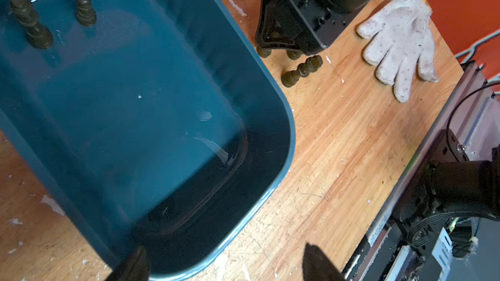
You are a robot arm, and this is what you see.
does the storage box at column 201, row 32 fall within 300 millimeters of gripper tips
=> yes
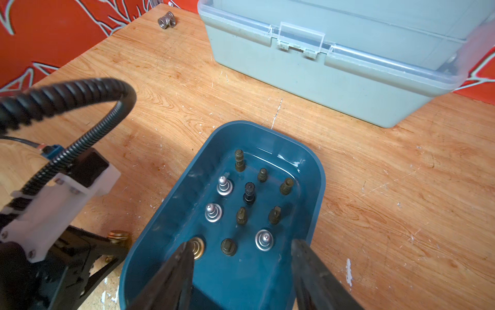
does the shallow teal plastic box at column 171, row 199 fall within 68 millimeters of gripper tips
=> no
